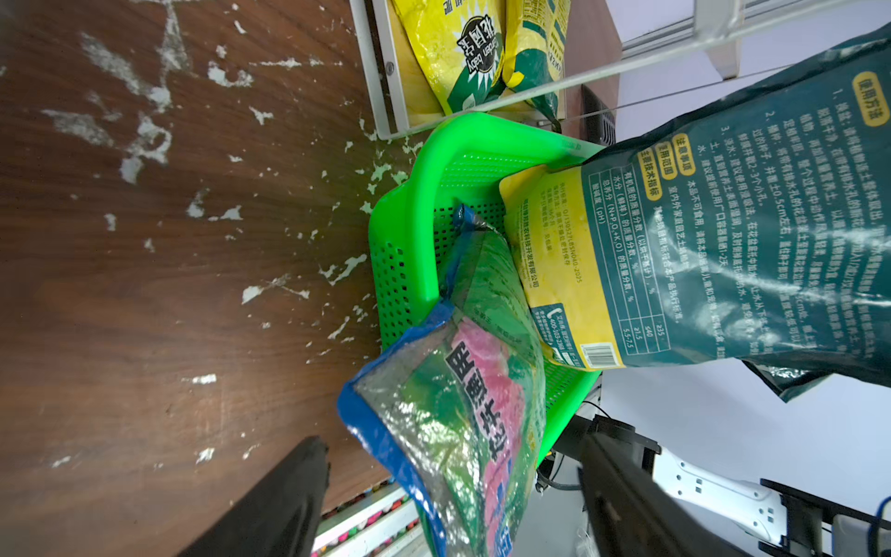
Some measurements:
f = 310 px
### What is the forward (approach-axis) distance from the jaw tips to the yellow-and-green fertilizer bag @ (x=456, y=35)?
About 0.21m

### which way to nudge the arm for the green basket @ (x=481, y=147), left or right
Right

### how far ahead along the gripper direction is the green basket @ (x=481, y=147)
About 0.14m

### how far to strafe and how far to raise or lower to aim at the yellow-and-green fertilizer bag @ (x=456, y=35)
Right 0.01m, then up 0.13m

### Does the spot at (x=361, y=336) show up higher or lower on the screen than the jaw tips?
Higher

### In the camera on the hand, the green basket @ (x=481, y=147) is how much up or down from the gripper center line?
Up 0.07m

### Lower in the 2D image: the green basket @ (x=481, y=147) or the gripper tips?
The gripper tips

